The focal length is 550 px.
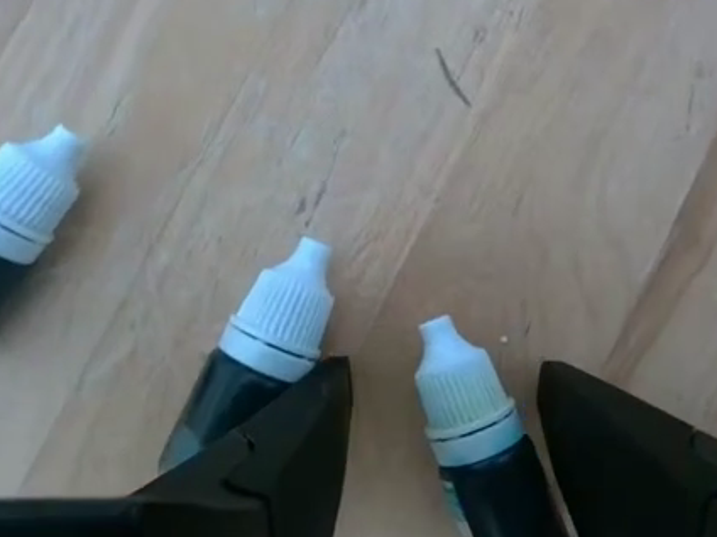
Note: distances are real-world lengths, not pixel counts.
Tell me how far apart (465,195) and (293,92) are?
3.7cm

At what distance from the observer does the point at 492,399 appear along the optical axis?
91mm

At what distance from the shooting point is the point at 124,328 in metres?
0.10

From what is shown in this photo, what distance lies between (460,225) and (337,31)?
0.04m

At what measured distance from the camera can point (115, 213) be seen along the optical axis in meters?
0.10

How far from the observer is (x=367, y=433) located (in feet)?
0.34

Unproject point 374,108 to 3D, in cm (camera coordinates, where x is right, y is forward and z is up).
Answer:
(0.3, 10.3, 3.0)

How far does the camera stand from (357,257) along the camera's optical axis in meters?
0.10

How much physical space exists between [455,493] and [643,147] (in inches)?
2.86

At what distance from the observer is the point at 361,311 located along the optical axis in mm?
103

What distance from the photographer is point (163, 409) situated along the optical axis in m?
0.10

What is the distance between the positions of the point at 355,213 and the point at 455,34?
38 mm

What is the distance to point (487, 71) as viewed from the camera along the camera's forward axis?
102mm

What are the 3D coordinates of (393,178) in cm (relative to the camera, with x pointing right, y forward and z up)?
(0.7, 10.3, 1.7)

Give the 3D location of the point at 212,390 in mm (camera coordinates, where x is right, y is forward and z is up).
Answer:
(-25, 93, -21)

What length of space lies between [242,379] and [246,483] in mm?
32

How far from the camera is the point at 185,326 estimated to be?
10.5 cm

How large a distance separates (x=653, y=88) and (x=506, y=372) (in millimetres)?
61
